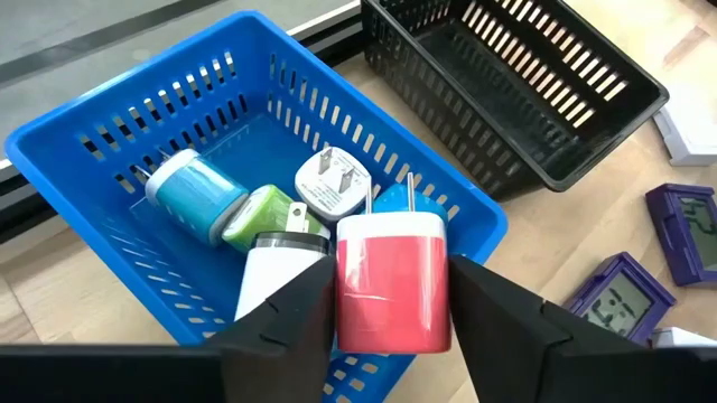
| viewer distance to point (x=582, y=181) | 22.5 centimeters. |
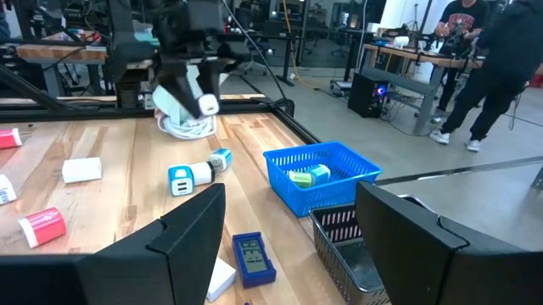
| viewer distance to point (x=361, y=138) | 301.4 centimeters. |
